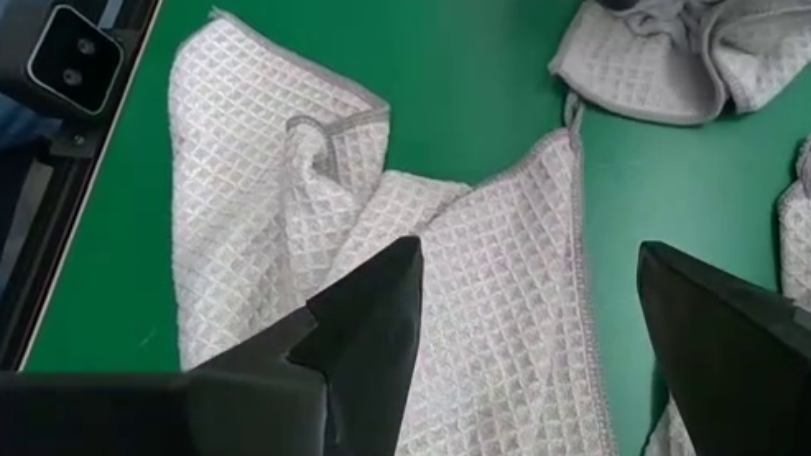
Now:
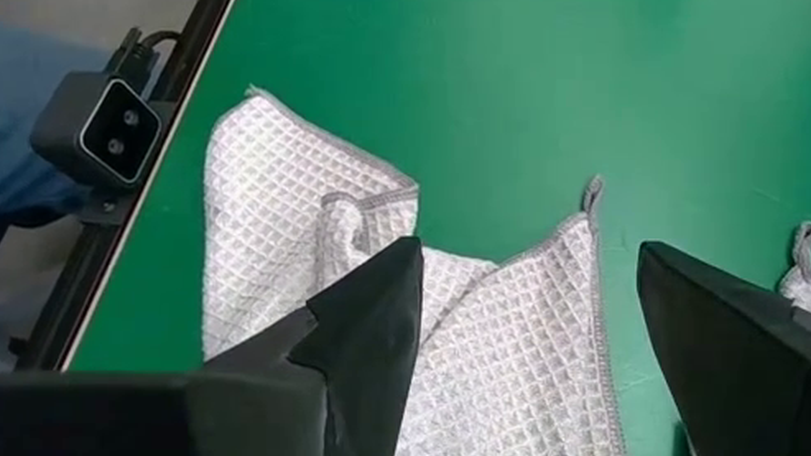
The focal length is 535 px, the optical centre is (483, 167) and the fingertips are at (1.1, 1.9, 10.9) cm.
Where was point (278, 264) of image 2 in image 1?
[247, 192]
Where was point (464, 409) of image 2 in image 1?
[426, 334]
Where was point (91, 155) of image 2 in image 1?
[45, 87]
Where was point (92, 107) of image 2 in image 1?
[38, 36]
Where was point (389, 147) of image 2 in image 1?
[357, 67]
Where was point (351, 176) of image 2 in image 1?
[320, 100]
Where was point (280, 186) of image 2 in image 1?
[247, 112]
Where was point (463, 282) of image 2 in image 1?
[431, 205]
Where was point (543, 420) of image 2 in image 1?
[515, 344]
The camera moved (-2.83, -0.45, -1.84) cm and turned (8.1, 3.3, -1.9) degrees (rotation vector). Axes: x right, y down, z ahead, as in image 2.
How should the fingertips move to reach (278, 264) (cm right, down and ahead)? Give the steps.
In image 1: (247, 192)
Lens distortion: small
With the camera's turn undone = (247, 192) rotated by (-8.1, -3.3, 1.9) degrees = (203, 262)
Shift in x = 203 - 278 = -75 px
Pixels from centre = 203 - 483 = -280 px
Depth = (focal length * move right - pixels from centre * move ahead) / shift = (535 * (-2.83) - (-280) * (-1.84)) / (-75) = (-1514.05 - 515.2) / (-75) = -2029.25 / (-75) = 27.1 cm
Right of the camera = (x - centre x) * depth / focal length = (278 - 483) * 27.1 / 535 = -10.4 cm
Down from the camera = (y - centre y) * depth / focal length = (264 - 167) * 27.1 / 535 = 4.9 cm
Offset = (right, down, depth) - fingertips = (-10.4, 4.9, 27.1) - (1.1, 1.9, 10.9) = (-11.5, 3.0, 16.2) cm
Would the fingertips close on that exact spot? no
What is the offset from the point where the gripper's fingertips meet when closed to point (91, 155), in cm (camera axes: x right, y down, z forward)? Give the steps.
In image 1: (45, 87)
Lens distortion: small
With the camera's turn undone = (45, 87) rotated by (-8.1, -3.3, 1.9) degrees = (-1, 146)
Shift in x = -1 - 91 = -92 px
Pixels from centre = -1 - 483 = -484 px
Depth = (focal length * move right - pixels from centre * move ahead) / shift = (535 * (-2.83) - (-484) * (-1.84)) / (-92) = (-1514.05 - 890.56) / (-92) = -2404.61 / (-92) = 26.1 cm
Right of the camera ~ -19.4 cm
Down from the camera ~ -0.6 cm
Offset = (right, down, depth) - fingertips = (-19.4, -0.6, 26.1) - (1.1, 1.9, 10.9) = (-20.5, -2.5, 15.2) cm
Would the fingertips close on that exact spot? no
